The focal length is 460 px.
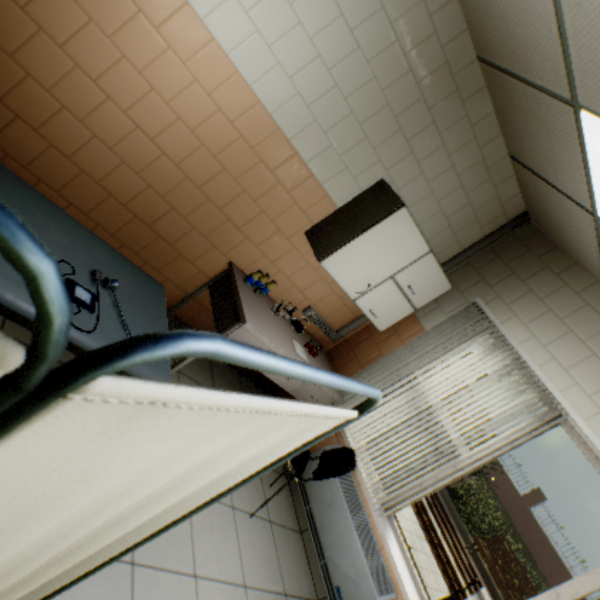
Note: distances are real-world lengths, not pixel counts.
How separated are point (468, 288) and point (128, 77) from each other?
11.7 ft

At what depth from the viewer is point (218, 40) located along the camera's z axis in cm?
264

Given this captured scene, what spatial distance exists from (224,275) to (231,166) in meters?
1.00

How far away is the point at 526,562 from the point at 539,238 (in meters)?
20.1

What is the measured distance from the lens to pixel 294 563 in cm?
390

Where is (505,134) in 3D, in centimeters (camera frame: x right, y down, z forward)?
(167, -136, 364)

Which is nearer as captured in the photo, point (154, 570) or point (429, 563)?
point (154, 570)

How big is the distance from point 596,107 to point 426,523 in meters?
7.52

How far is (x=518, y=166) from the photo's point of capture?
12.6 ft

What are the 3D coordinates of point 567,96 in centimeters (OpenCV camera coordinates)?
(151, -116, 251)

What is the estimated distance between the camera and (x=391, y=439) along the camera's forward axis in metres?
4.20

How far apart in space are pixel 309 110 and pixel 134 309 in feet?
6.05

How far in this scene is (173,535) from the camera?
9.46 feet

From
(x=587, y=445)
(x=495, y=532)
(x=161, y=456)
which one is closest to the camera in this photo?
(x=161, y=456)

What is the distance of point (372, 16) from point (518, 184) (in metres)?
2.17

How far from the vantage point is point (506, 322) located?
4.23 metres

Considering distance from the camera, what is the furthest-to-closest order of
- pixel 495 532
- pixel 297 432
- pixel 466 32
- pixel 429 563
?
pixel 495 532
pixel 429 563
pixel 466 32
pixel 297 432

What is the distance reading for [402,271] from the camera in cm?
393

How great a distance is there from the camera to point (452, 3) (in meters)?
2.88

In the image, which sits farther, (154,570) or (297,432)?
(154,570)

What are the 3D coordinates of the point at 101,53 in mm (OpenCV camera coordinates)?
(-1184, -1475, 2513)

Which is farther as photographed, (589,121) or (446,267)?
(446,267)

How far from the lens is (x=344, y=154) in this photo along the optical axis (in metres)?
3.46
